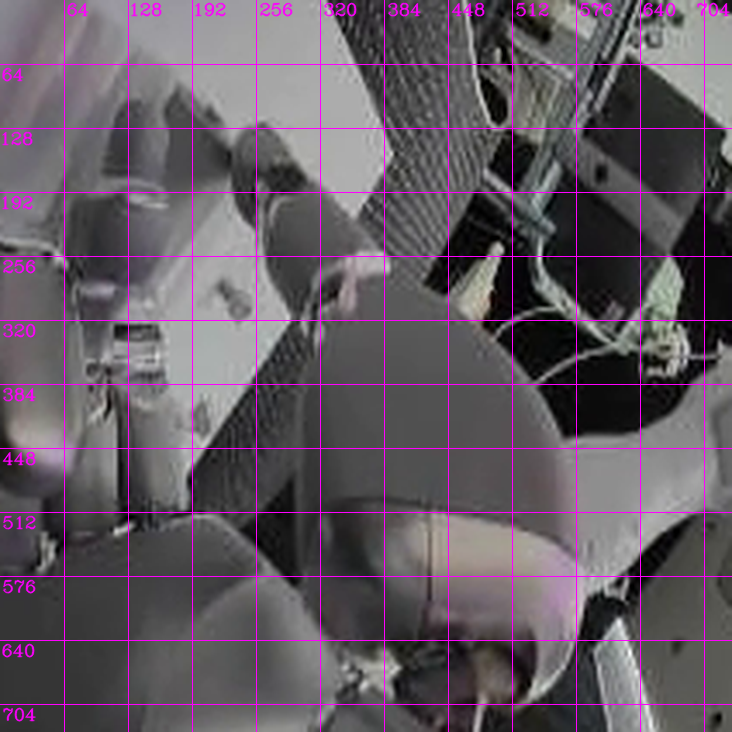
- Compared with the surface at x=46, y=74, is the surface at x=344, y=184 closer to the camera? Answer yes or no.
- No.
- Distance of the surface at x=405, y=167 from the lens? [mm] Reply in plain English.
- I'd say 390 mm.
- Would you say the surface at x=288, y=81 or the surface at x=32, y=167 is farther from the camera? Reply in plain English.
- That would be the surface at x=288, y=81.
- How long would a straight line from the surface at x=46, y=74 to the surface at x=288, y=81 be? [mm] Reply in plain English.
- Roughly 118 mm.
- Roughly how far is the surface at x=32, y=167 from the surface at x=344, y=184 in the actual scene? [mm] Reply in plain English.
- Approximately 215 mm.
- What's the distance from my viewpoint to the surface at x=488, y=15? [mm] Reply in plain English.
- Close to 1099 mm.
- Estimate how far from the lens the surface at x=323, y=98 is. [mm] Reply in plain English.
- The depth is 220 mm.
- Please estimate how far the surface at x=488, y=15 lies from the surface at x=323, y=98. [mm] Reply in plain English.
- I'd say 1129 mm.
